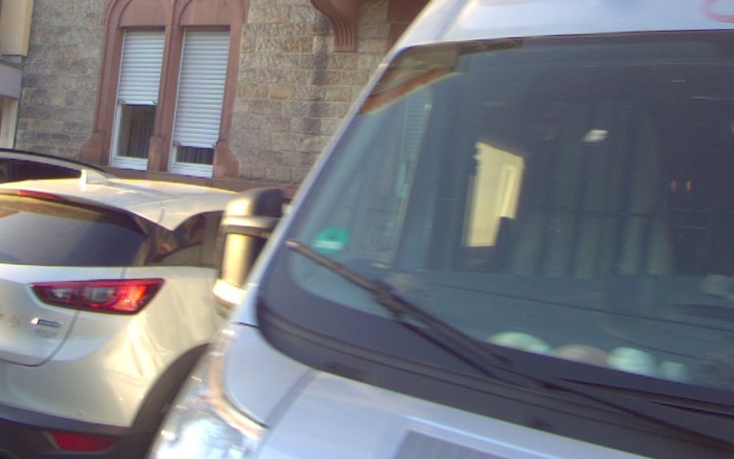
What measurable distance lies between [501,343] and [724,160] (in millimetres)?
3107

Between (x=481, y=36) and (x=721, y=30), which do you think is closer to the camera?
(x=721, y=30)

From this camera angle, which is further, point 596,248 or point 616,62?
point 596,248

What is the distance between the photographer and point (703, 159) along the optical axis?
6.04 m

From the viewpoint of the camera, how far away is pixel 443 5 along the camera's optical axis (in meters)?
2.35

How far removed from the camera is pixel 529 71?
7.03 feet

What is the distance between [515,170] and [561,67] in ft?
5.82

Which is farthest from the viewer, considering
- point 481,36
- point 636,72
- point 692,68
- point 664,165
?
point 664,165

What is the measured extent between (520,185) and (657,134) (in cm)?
120

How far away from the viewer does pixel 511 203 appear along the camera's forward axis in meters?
3.94

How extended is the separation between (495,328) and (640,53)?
1.81 metres

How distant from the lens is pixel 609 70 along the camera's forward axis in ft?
6.58

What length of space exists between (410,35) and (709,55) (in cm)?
70

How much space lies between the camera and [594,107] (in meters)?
2.80

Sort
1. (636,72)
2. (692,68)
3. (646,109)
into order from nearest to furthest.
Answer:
(692,68) → (636,72) → (646,109)

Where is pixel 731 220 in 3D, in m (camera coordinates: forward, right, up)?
(5.99, 2.40, 0.06)

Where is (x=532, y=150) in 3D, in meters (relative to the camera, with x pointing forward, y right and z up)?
(4.07, 0.76, 0.36)

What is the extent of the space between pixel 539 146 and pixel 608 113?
1253mm

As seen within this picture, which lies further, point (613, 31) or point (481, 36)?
point (481, 36)

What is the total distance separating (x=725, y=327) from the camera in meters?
1.44

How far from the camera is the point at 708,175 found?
6042 mm

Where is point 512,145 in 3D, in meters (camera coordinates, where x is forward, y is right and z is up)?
(3.88, 0.64, 0.37)

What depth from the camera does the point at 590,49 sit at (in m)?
2.08
